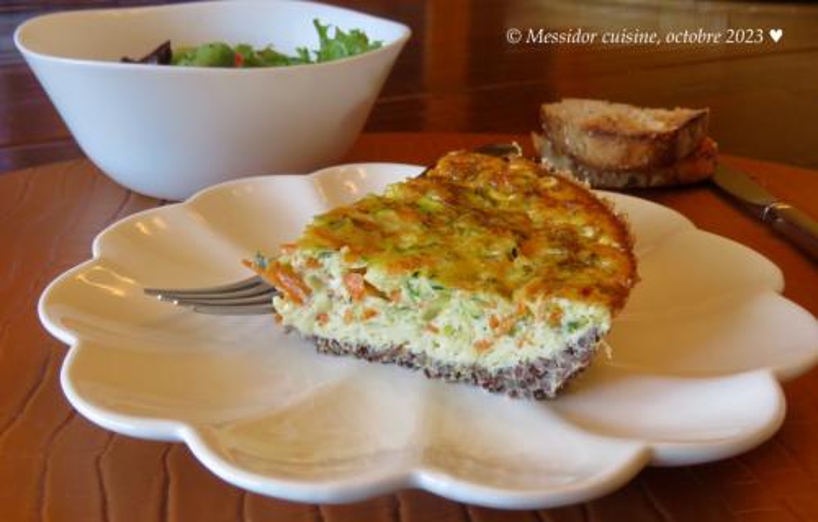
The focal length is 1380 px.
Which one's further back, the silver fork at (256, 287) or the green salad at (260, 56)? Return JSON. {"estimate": "green salad"}
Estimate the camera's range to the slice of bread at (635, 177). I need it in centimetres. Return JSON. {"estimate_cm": 64.0}
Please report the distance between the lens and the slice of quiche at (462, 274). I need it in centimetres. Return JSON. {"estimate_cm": 43.6}
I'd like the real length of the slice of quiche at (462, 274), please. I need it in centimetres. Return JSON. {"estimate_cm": 12.1}
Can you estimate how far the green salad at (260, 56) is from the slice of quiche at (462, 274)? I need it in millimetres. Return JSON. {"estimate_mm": 274}
